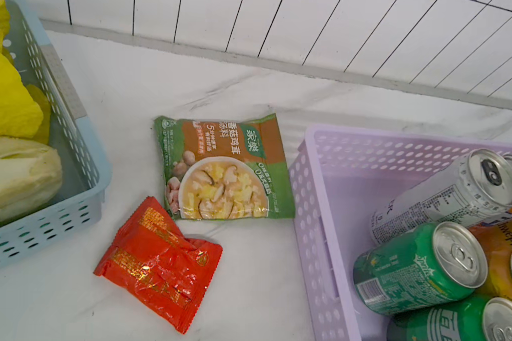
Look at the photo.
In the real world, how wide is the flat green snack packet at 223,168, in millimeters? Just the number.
141
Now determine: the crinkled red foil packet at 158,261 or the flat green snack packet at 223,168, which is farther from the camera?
flat green snack packet
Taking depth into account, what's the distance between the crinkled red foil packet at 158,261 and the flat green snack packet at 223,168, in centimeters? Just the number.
12.1
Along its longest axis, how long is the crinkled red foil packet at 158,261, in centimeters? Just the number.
9.7
